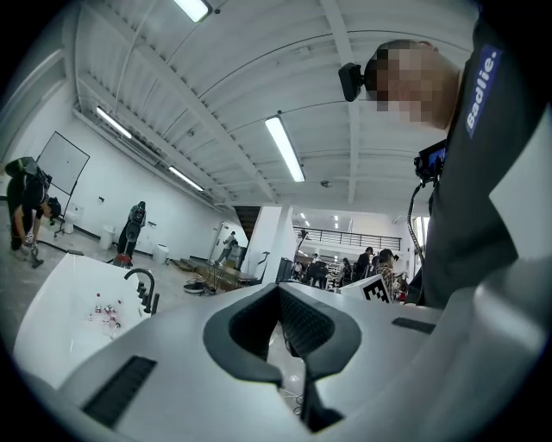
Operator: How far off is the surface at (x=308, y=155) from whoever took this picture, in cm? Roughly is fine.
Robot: 212
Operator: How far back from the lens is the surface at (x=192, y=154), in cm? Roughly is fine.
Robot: 272
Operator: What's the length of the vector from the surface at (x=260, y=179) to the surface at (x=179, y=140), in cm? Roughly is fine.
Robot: 212
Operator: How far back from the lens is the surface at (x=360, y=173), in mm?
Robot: 2085
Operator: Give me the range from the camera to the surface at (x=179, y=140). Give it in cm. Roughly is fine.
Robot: 228
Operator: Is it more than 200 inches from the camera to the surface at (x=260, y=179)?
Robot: no
